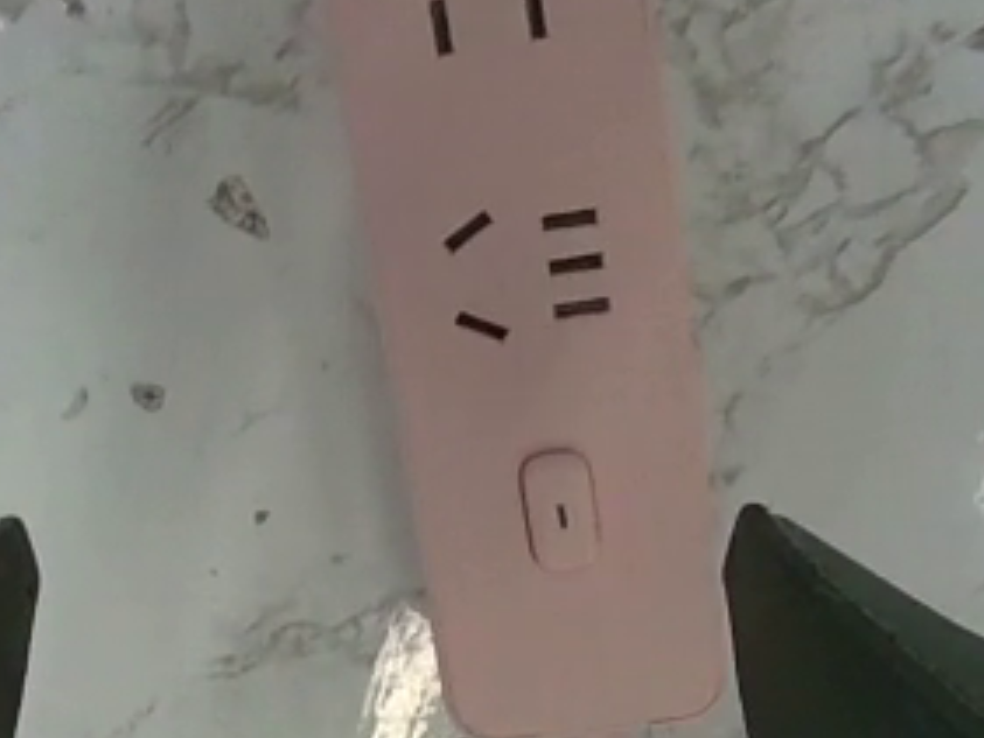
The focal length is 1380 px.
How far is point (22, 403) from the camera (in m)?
0.219
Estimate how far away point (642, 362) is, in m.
0.196
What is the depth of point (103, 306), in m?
0.217
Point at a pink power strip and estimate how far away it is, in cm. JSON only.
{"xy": [492, 134], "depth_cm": 18.8}
